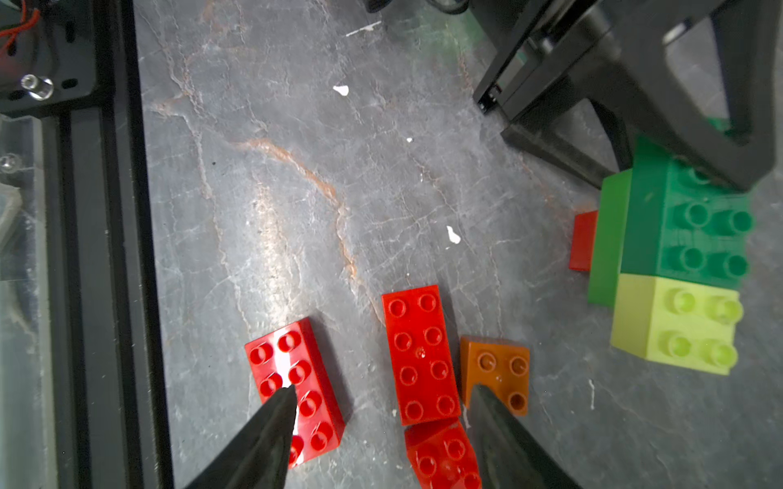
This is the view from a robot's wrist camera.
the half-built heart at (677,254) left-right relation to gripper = Right.
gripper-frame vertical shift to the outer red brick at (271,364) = 3 cm down.
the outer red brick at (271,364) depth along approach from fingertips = 4 cm.
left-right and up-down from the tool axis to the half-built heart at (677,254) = 11 cm right, then 4 cm up.
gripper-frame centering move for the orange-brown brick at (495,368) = 6 cm right, then 3 cm down.
